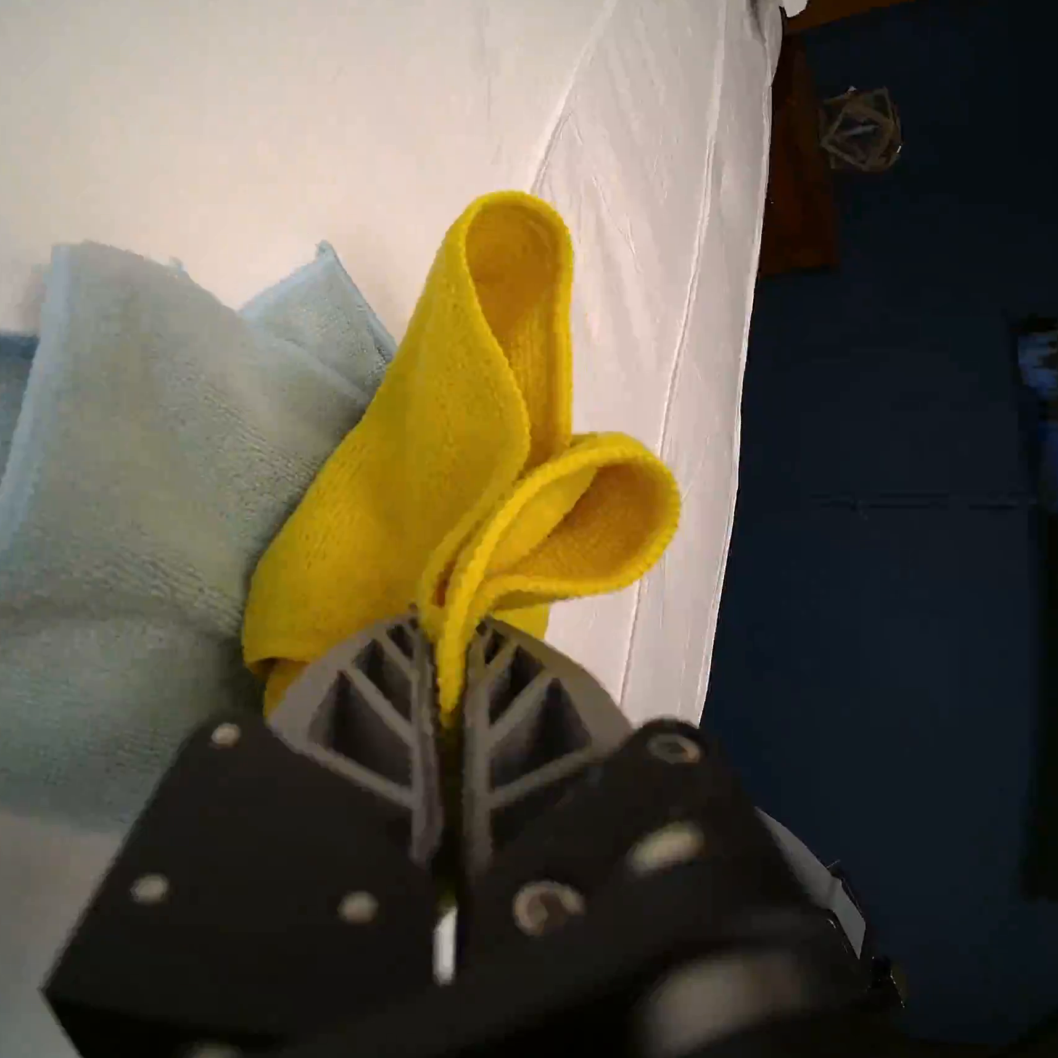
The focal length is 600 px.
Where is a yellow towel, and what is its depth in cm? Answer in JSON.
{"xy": [433, 464], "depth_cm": 12.5}
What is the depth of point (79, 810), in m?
0.116
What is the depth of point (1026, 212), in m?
1.154
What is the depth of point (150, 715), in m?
0.125
